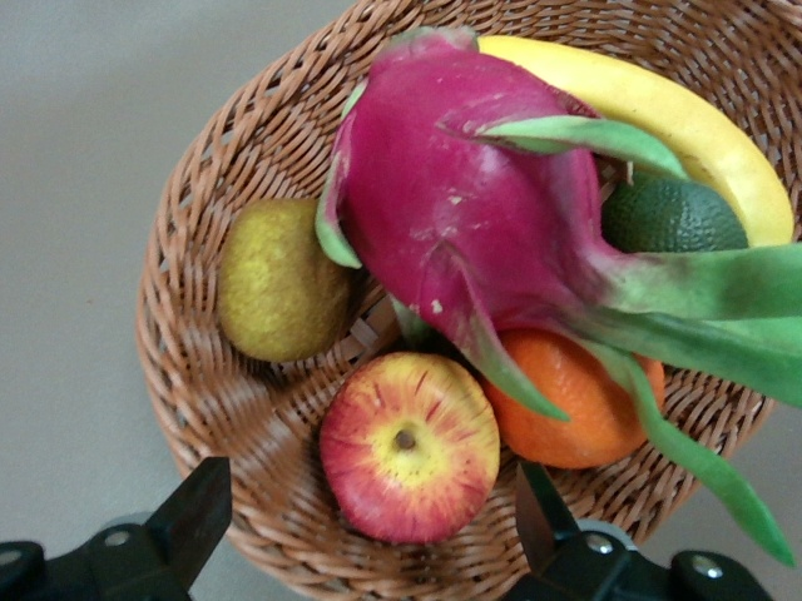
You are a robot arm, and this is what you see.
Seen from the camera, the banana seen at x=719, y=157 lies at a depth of 0.228 meters.
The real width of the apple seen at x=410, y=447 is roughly 0.065 meters.
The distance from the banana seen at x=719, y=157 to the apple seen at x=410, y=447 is 0.198 meters.
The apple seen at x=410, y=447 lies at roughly 0.173 meters from the camera.
